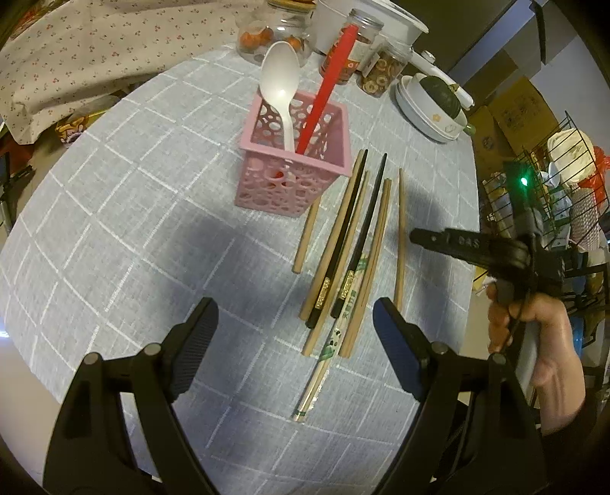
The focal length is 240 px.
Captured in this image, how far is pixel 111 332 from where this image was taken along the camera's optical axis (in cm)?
14.9

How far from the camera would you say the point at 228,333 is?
0.19m

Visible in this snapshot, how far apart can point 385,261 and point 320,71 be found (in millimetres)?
348

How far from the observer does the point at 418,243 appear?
23.8 cm

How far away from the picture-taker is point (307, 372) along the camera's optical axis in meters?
0.20

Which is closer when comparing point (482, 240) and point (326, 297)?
point (482, 240)

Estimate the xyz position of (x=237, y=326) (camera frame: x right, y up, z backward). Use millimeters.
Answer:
(-50, -75, -191)

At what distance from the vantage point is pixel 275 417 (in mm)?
171

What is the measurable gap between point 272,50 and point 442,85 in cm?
38.1

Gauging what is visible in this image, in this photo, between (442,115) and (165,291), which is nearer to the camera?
(165,291)

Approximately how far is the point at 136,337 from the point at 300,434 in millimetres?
178

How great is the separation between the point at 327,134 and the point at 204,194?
0.13 metres

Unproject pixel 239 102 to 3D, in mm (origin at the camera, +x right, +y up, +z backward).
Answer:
(-74, 183, -266)

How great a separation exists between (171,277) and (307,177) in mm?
143

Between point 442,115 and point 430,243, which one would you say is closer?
point 430,243

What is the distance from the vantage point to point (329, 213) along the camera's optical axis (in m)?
0.26

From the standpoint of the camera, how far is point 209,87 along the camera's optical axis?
0.26m

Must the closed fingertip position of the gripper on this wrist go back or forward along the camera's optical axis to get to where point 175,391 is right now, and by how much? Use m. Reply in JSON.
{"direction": "back", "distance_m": 0.071}

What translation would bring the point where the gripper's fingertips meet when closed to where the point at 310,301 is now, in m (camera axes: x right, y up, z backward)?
(0.015, -0.022, -0.084)

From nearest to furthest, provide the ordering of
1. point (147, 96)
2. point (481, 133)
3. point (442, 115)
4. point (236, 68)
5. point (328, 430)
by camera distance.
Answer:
point (328, 430) → point (147, 96) → point (236, 68) → point (442, 115) → point (481, 133)

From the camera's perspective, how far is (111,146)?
0.19m

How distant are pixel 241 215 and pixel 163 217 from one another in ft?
0.25

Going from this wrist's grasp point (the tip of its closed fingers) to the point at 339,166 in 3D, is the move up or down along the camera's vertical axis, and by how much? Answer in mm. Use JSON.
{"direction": "up", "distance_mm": 85}

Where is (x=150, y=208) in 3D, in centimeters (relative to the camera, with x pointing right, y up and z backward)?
(-13.9, 3.1, -19.4)

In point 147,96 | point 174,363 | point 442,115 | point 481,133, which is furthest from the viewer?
point 481,133

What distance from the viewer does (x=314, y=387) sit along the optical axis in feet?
0.62

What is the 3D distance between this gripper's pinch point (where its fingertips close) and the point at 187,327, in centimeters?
6.4
